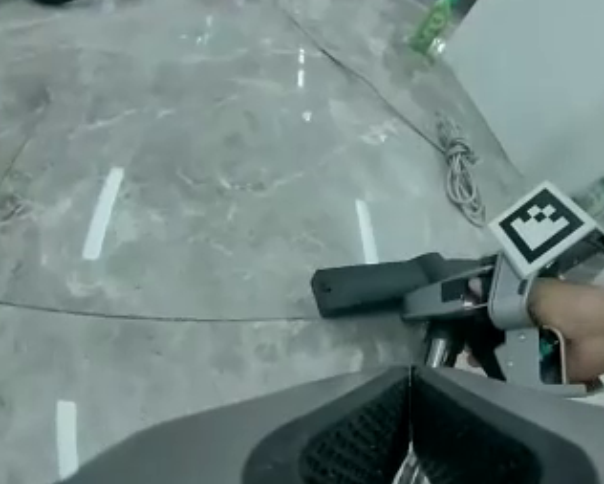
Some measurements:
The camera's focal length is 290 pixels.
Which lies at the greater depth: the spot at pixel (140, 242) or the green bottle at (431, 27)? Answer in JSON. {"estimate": "green bottle at (431, 27)"}
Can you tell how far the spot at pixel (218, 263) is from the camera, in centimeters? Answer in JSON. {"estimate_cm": 30.7}
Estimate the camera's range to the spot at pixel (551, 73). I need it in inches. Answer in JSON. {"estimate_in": 19.7}
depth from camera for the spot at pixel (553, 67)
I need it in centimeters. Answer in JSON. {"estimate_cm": 49.1}
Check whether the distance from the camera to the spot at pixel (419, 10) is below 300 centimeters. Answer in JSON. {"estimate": true}
